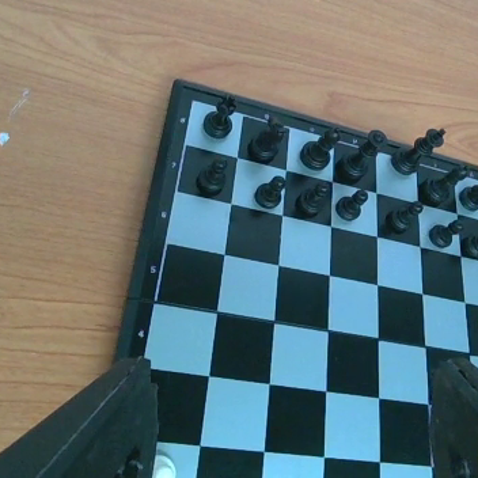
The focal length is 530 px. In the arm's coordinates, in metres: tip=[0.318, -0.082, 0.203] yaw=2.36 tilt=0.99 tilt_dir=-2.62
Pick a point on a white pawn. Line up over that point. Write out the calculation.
White pawn: at (170, 470)
Going straight down, the gripper lands at: (150, 450)
Offset right in the picture: about 0.010 m
Offset up in the picture: about -0.009 m
Picture right, in the arm's axes = (cos(yaw), sin(yaw)) = (cos(2.36), sin(2.36)) = (-0.710, 0.704)
Picture up, in the arm's axes = (-sin(yaw), cos(yaw)) = (-0.704, -0.710)
Move = offset right * picture right + offset up * picture up = 0.010 * (-0.710, 0.704) + (-0.009) * (-0.704, -0.710) = (-0.001, 0.013) m
Goal = tip + move = (0.318, -0.082) + (-0.001, 0.013) = (0.317, -0.069) m
Length of the move = sqrt((-0.001)^2 + 0.013^2) = 0.013 m
Lined up to begin with (within 0.02 m)? 0.013 < 0.02, so yes
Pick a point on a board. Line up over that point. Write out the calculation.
Board: at (289, 333)
Going straight down, the gripper lands at: (150, 450)
Offset right in the picture: about 0.067 m
Offset up in the picture: about 0.059 m
Picture right, in the arm's axes = (cos(yaw), sin(yaw)) = (cos(2.36), sin(2.36)) = (-0.710, 0.704)
Picture up, in the arm's axes = (-sin(yaw), cos(yaw)) = (-0.704, -0.710)
Move = offset right * picture right + offset up * picture up = 0.067 * (-0.710, 0.704) + 0.059 * (-0.704, -0.710) = (-0.089, 0.005) m
Goal = tip + move = (0.318, -0.082) + (-0.089, 0.005) = (0.229, -0.077) m
Length of the move = sqrt((-0.089)^2 + 0.005^2) = 0.089 m
Lined up to begin with (within 0.02 m)? 0.089 >= 0.02, so no
